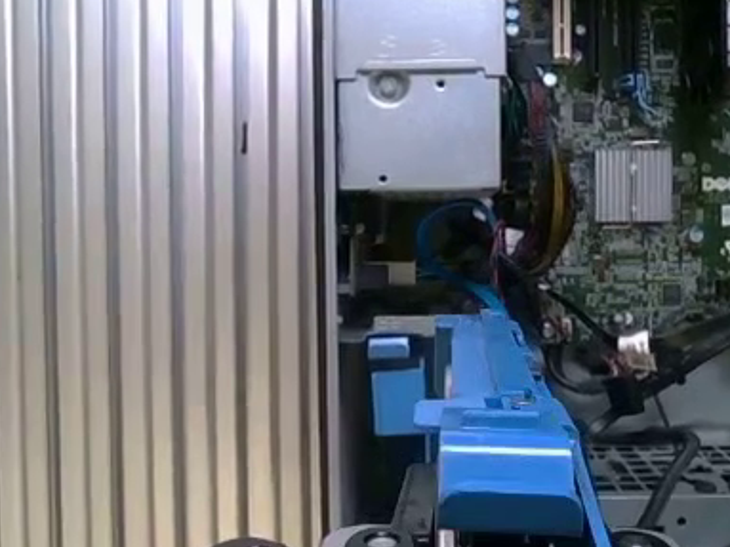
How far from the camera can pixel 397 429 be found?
30.3 centimetres

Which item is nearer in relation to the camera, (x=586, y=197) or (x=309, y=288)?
(x=586, y=197)

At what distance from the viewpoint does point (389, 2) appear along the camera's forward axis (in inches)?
11.21

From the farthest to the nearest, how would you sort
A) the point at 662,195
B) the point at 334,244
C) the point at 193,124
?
the point at 193,124
the point at 662,195
the point at 334,244

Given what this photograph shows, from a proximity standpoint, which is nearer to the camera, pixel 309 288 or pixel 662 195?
pixel 662 195

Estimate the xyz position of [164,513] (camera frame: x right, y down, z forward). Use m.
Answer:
(-0.123, 0.148, 0.478)

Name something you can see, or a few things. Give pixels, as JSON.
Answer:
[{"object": "black cables", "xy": [715, 326]}]

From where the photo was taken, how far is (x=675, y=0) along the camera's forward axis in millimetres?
410

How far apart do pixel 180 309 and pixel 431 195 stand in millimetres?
223

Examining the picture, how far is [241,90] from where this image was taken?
1.519 feet

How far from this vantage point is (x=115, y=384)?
0.481 meters

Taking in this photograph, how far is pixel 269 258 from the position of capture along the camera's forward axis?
46.7cm

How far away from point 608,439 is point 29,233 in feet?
1.220

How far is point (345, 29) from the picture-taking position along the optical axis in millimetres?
287

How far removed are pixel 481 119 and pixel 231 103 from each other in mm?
222

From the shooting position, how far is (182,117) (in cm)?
46.7

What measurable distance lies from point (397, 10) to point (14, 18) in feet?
0.985

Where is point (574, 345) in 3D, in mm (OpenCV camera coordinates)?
(122, 42, 431)
